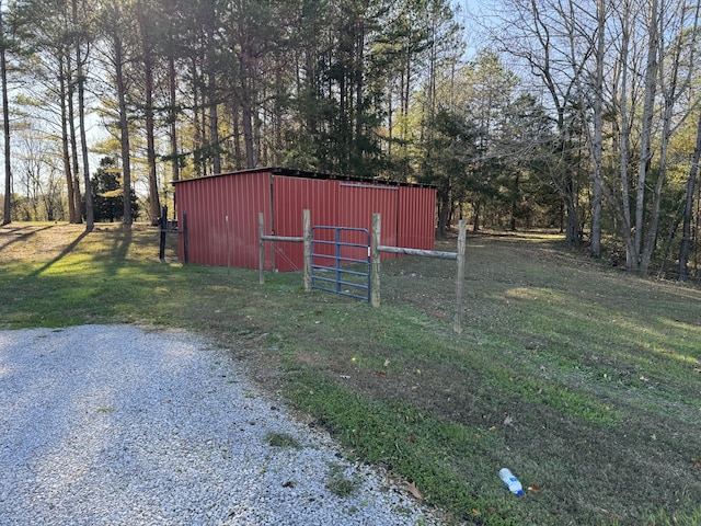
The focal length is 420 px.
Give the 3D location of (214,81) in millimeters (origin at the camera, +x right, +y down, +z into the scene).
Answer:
(-4589, -6101, 14242)

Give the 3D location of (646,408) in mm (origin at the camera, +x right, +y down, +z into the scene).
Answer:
(2249, 1102, 3213)

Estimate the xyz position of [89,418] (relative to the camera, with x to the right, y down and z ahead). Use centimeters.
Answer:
(-170, 101, 275)

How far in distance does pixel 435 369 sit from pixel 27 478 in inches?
109

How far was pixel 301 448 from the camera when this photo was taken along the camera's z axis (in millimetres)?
2432

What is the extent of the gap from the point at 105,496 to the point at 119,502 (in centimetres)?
9

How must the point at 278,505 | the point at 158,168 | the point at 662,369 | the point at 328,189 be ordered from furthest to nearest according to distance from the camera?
the point at 158,168, the point at 328,189, the point at 662,369, the point at 278,505

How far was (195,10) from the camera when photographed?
525 inches

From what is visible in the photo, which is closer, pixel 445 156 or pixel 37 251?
pixel 37 251

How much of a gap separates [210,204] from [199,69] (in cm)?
681

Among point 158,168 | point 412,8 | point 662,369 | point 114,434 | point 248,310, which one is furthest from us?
point 158,168

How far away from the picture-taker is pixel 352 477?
218cm

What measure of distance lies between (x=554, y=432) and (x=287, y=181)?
26.3 feet

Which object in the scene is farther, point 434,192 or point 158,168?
point 158,168

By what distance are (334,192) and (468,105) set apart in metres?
12.4

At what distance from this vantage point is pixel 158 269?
32.7ft

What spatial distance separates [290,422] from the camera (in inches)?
107

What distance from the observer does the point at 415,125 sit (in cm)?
2194

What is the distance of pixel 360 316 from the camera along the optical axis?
5336 millimetres

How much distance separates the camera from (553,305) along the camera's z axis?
688 cm

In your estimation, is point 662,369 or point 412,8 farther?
point 412,8

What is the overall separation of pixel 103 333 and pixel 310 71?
16.2 meters

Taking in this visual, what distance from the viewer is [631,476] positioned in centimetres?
225
